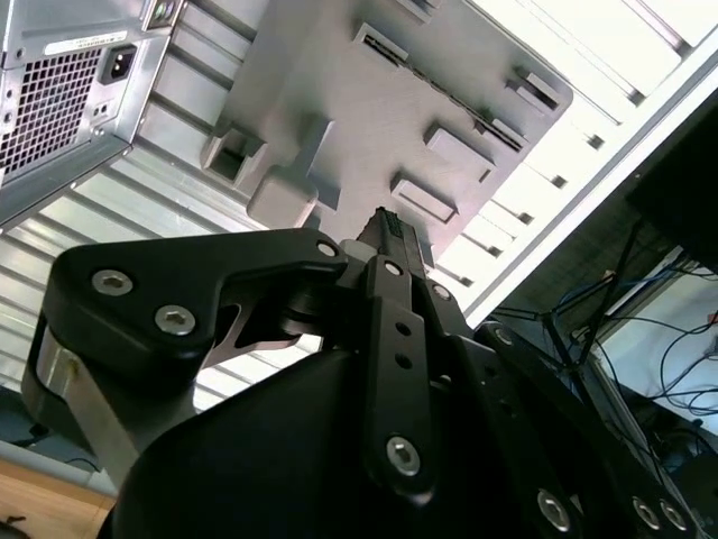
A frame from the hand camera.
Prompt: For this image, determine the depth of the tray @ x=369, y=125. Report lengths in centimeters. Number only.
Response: 33.9

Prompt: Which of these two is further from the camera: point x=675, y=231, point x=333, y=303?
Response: point x=675, y=231

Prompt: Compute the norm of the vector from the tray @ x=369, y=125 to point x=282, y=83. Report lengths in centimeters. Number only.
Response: 7.2

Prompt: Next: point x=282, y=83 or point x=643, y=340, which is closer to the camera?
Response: point x=282, y=83

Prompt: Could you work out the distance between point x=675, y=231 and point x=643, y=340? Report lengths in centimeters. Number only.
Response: 38.8

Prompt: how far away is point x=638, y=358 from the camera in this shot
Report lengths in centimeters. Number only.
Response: 134.9

